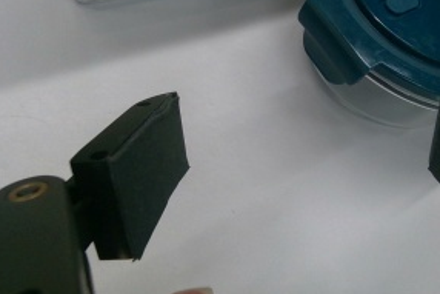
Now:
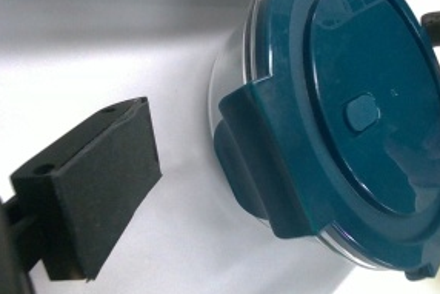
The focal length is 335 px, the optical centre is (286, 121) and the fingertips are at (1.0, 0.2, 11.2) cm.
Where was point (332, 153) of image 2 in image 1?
[375, 25]
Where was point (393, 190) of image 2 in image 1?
out of view
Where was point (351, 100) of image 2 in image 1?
out of view
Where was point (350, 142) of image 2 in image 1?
[392, 19]
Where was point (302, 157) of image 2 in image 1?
[348, 26]
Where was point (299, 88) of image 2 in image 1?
out of view
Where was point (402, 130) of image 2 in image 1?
out of view
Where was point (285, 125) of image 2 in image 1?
[333, 12]
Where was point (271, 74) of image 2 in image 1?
out of view
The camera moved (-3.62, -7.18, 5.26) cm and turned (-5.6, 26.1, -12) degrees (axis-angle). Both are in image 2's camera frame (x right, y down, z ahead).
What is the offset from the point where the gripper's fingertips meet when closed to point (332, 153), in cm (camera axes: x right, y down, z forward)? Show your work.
Same point in image 1: (375, 25)
Lens distortion: small
Without the rotation = (375, 25) rotated by (5.6, -26.1, 12) degrees = (243, -4)
Disparity in y = -4 - 153 = -157 px
Pixels from centre = -4 - 121 = -125 px
Depth = (focal length * move down - pixels from centre * move ahead) / disparity = (335 * (-7.18) - (-125) * 5.26) / (-157) = (-2405.3 - (-657.5)) / (-157) = -1747.8 / (-157) = 11.1 cm
Right of the camera = (x - centre x) * depth / focal length = (332 - 286) * 11.1 / 335 = 1.5 cm
Down from the camera = (y - centre y) * depth / focal length = (153 - 121) * 11.1 / 335 = 1.1 cm
Offset = (right, down, depth) - fingertips = (1.5, 1.1, 11.1) - (1.0, 0.2, 11.2) = (0.5, 0.9, -0.1) cm
Would the fingertips close on that exact spot? yes
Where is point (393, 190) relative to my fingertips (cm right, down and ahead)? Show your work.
Same point in image 1: out of view, so can't triangulate
Depth ~ 13.2 cm
Right of the camera = (x - centre x) * depth / focal length = (393 - 286) * 13.2 / 335 = 4.2 cm
Down from the camera = (y - centre y) * depth / focal length = (190 - 121) * 13.2 / 335 = 2.7 cm
Offset = (right, down, depth) - fingertips = (4.2, 2.7, 13.2) - (1.0, 0.2, 11.2) = (3.2, 2.5, 2.0) cm
Would the fingertips close on that exact spot? no
